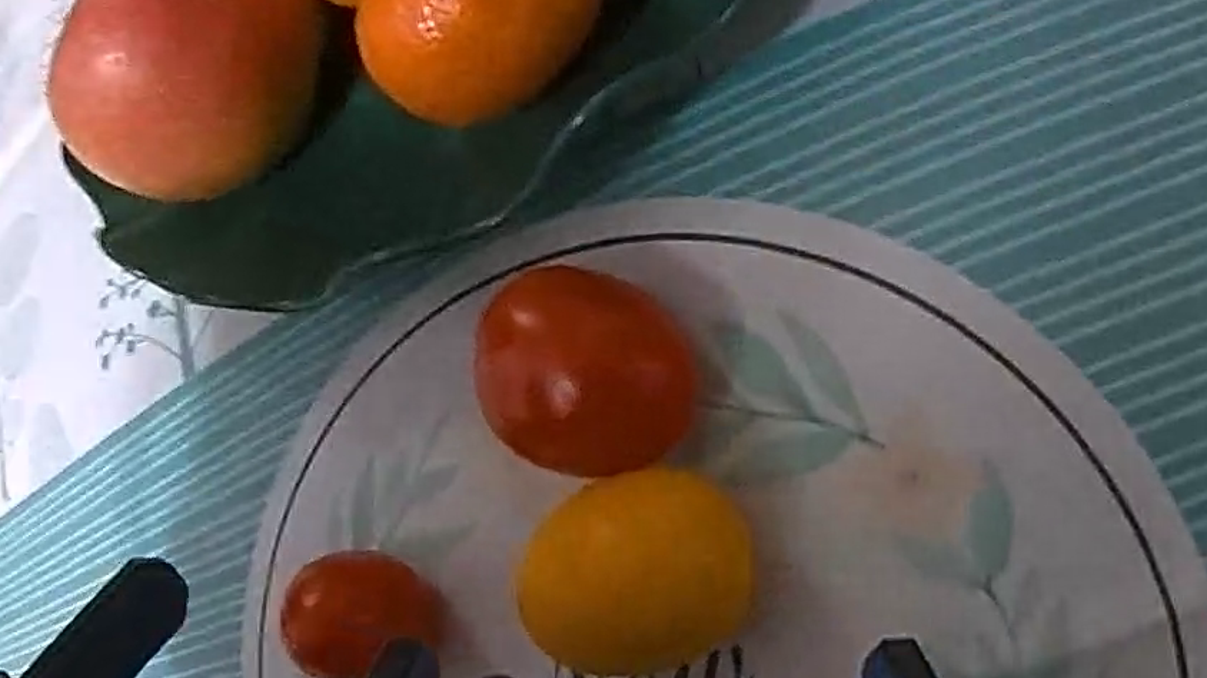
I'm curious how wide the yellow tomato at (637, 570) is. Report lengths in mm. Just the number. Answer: 37
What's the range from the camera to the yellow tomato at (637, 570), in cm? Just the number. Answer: 11.9
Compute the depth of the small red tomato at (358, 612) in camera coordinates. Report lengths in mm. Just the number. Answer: 147
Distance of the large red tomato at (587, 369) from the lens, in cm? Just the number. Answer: 12.7
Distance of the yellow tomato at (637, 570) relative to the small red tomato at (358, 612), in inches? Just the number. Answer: 2.3
